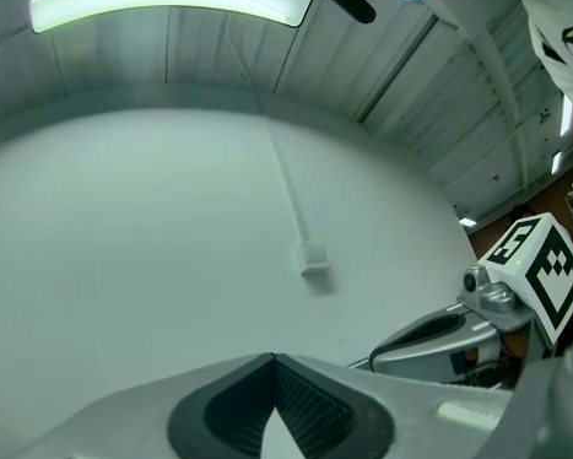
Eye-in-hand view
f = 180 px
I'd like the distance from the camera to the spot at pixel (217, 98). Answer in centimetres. 91.9 cm.
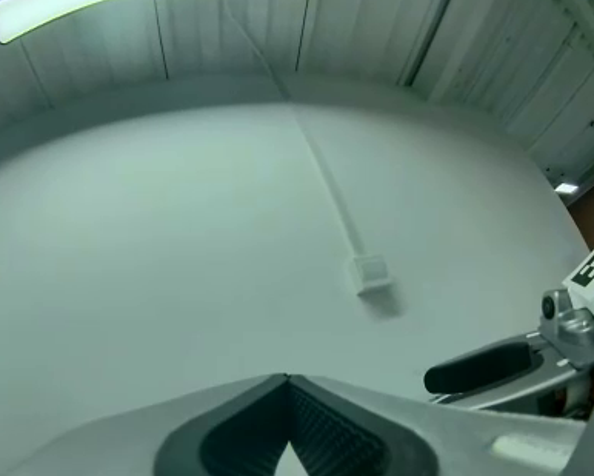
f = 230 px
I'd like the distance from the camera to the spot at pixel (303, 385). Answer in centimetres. 8.9 cm.
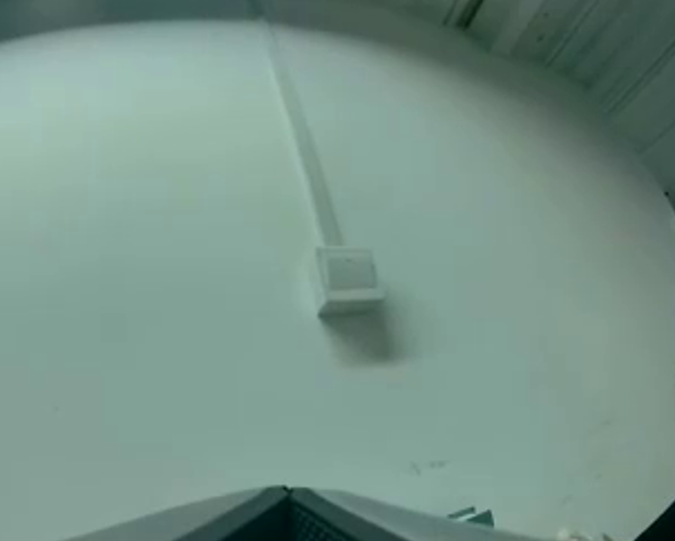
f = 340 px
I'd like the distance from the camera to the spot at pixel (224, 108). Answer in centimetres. 59.9 cm.
